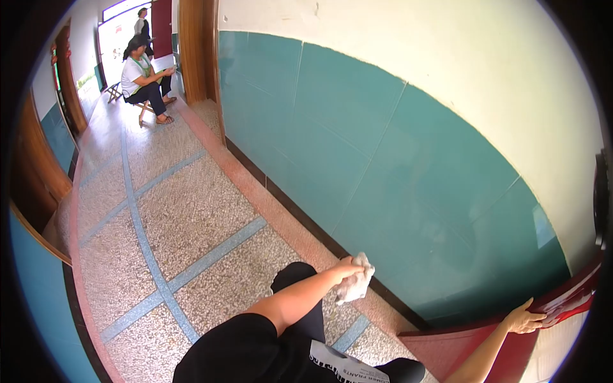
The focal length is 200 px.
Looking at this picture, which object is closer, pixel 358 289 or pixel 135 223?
pixel 358 289

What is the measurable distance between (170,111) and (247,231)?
5.616 feet

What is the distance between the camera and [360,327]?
0.775 m

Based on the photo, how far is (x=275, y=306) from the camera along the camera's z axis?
33.4 centimetres

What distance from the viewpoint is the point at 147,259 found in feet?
2.594

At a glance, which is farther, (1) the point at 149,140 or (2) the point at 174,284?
(1) the point at 149,140

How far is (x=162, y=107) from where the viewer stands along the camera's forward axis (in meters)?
1.296

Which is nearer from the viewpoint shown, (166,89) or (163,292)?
(163,292)

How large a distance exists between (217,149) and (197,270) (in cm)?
88.5

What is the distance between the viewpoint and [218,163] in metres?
1.244

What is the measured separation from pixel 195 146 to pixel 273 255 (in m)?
1.059

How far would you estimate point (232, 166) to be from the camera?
1.248 metres

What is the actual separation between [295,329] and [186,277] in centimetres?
74.1

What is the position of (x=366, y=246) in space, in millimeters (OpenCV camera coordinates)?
(270, 230, 884)

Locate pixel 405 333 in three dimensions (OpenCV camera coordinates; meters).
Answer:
(0.500, 0.704, 0.748)

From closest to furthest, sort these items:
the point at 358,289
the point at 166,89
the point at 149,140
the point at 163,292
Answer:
the point at 358,289 < the point at 163,292 < the point at 149,140 < the point at 166,89

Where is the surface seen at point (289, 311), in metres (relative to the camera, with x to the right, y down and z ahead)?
(-0.039, 0.231, 0.352)

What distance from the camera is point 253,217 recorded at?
3.488 feet

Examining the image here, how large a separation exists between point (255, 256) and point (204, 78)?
1.832 metres

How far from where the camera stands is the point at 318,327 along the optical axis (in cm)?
44.8

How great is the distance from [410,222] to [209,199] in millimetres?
1101

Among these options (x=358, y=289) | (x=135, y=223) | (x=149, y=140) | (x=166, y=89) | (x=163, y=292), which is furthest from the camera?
(x=166, y=89)

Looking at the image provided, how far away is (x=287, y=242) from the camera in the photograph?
1.007 metres
